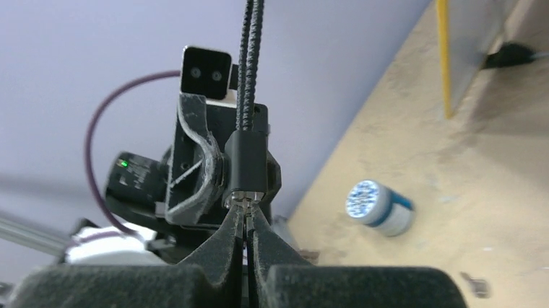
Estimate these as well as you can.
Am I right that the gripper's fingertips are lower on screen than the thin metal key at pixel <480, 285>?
No.

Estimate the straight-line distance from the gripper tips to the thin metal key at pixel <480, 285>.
32.2 cm away.

